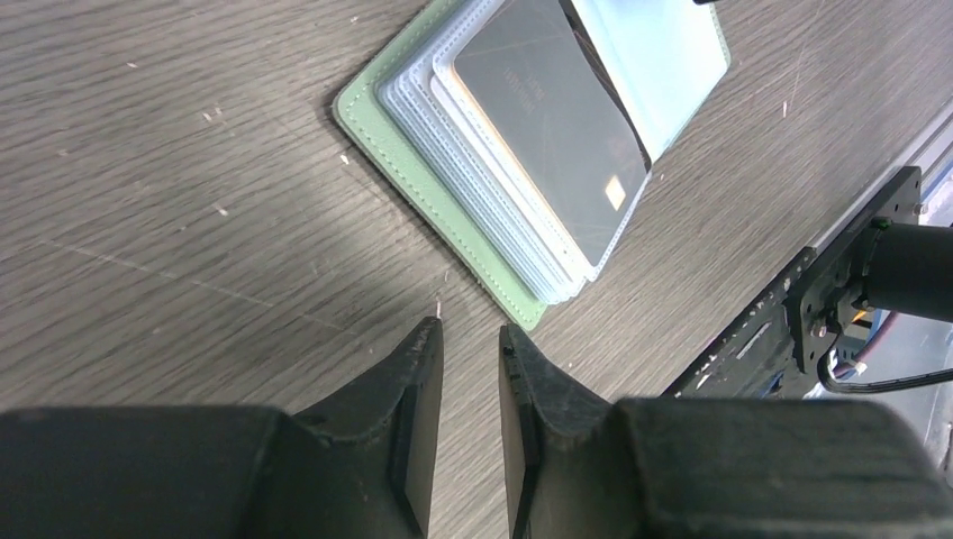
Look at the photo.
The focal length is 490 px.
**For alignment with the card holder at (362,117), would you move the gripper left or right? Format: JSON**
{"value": "left"}

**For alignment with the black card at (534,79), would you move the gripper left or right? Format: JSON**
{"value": "right"}

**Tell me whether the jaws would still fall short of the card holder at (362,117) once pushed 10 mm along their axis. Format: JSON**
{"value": true}

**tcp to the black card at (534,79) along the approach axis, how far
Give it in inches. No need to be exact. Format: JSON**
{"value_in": 2}

